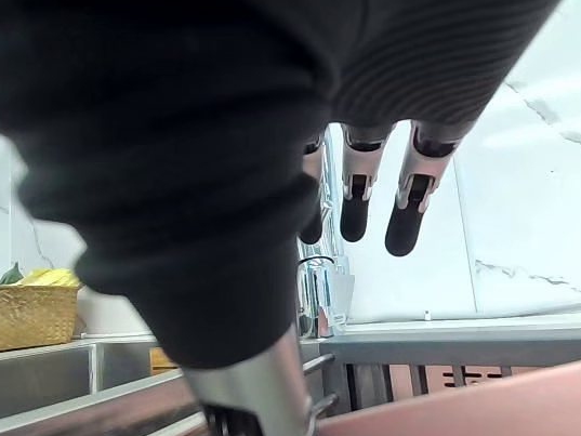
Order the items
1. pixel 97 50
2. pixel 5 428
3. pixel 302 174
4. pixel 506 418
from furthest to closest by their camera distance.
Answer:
1. pixel 5 428
2. pixel 506 418
3. pixel 302 174
4. pixel 97 50

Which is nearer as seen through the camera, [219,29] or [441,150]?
[219,29]

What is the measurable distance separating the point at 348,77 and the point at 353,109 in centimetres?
1.0

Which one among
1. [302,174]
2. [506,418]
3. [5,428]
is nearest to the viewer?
[302,174]

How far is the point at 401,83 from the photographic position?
2.82 inches

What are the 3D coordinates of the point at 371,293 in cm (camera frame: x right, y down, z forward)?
(10.2, 9.6, 40.3)

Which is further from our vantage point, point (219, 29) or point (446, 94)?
point (446, 94)

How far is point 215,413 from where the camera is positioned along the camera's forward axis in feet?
0.247

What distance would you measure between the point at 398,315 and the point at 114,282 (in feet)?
1.247

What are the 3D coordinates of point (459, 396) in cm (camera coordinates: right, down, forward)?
(5.4, 5.7, 9.9)

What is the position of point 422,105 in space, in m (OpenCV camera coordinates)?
(0.030, -0.025, 0.076)

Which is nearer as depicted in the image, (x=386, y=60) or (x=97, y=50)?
(x=97, y=50)

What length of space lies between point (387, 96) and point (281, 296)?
0.163 feet

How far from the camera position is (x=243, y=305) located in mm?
59

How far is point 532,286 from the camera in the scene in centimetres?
32.6

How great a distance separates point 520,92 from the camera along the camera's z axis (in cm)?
36.5

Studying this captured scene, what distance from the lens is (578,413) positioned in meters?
0.089

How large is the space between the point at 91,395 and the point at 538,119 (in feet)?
1.500

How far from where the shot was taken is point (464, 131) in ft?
0.285

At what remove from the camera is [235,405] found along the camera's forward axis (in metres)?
0.072

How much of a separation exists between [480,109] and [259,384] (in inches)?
3.24

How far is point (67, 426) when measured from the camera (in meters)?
0.143

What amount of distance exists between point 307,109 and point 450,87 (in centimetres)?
3.3
